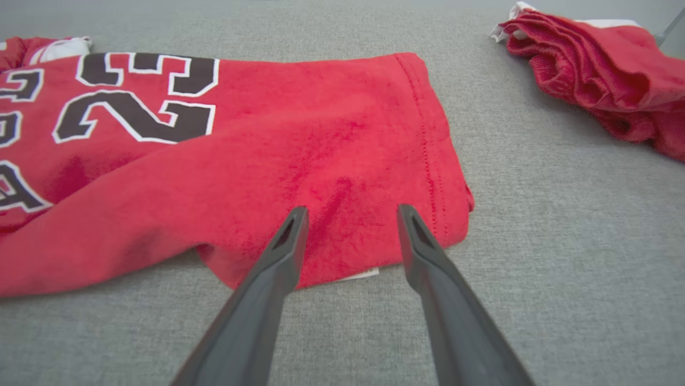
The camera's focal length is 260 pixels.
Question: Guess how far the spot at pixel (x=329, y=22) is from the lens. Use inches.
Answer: Its depth is about 10.4 in.

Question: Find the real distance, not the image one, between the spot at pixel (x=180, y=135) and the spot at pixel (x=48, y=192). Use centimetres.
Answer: Roughly 6.5 cm in a straight line.

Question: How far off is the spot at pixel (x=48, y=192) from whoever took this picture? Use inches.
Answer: That's 4.7 in.

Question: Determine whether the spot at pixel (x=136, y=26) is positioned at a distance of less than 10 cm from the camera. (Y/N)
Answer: N

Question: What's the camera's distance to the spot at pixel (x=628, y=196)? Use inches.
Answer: Looks like 6.0 in.

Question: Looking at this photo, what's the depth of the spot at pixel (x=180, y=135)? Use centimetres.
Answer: Somewhere near 14.2 cm.

